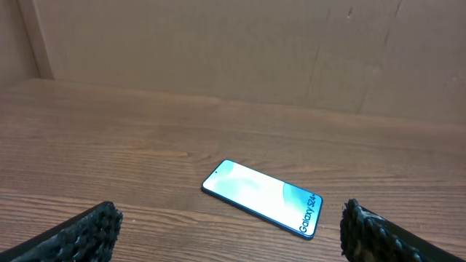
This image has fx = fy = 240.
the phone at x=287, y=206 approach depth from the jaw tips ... 6.5 in
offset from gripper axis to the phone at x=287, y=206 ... right by 2.8 in / down by 6.1 in
